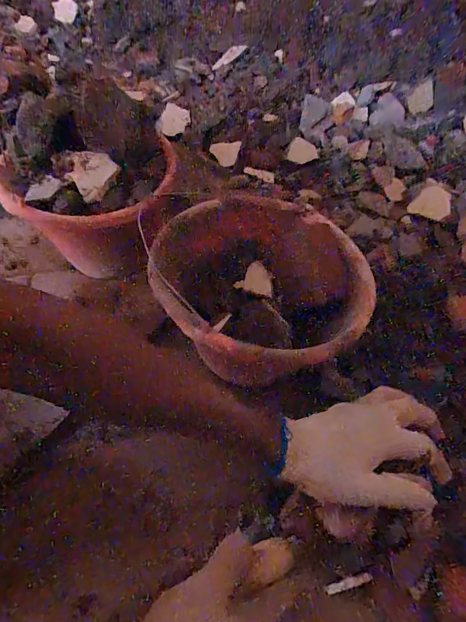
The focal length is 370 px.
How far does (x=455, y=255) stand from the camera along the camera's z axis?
1.688 feet

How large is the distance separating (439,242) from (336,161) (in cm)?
26.1

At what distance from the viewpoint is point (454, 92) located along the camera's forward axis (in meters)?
0.739

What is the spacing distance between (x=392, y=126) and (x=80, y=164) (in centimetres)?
59.3

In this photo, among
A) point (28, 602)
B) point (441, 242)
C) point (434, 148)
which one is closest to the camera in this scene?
point (28, 602)

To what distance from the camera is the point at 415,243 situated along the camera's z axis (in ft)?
1.758

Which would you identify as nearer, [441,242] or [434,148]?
[441,242]

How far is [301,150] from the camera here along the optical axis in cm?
71.6

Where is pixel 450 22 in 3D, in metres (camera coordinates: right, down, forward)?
(0.441, -0.585, 0.761)

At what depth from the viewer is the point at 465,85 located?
0.733 m

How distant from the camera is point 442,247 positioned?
1.726ft

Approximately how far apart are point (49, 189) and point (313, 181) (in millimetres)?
425

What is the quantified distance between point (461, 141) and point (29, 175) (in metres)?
0.736

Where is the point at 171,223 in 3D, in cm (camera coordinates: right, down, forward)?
(-7.9, -11.3, 48.3)

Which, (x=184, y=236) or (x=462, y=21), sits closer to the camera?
(x=184, y=236)

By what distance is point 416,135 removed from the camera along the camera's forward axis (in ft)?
2.307

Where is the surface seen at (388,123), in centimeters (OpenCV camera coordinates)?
(30.7, -36.9, 73.7)

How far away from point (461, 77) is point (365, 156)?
288 millimetres

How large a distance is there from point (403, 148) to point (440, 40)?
304 mm

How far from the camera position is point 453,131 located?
28.01 inches

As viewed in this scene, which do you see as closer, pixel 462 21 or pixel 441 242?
pixel 441 242

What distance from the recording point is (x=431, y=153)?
2.194ft

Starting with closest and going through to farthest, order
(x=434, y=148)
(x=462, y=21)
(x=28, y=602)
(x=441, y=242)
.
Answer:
(x=28, y=602) < (x=441, y=242) < (x=434, y=148) < (x=462, y=21)
